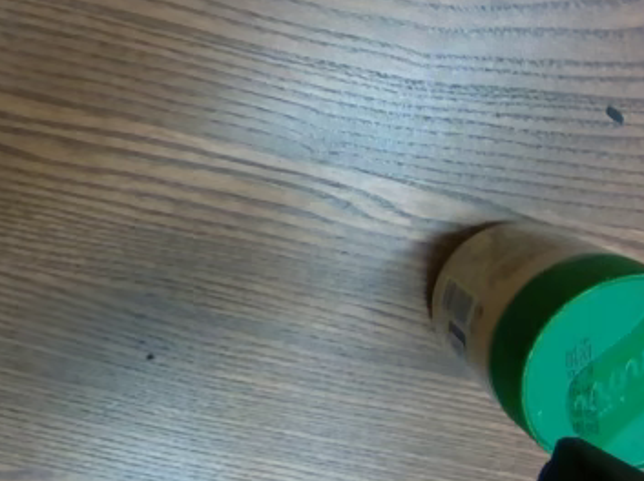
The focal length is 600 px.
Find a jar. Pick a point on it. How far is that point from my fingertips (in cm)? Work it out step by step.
Where the fingertips would meet: pixel (248, 464), depth ≈ 9.5 cm
Jar: pixel (590, 337), depth ≈ 17.3 cm
Forward = object depth − fingertip depth = 17.3 − 9.5 = 7.8 cm
Right of the fingertips ≈ 10.0 cm
Down from the fingertips ≈ -0.9 cm
Total distance = √(forward² + right² + down²) = √(7.8² + 10.0² + (-0.9)²) = 12.7 cm
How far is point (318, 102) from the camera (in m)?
0.237
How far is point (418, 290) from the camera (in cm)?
25.6
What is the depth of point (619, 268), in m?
0.177
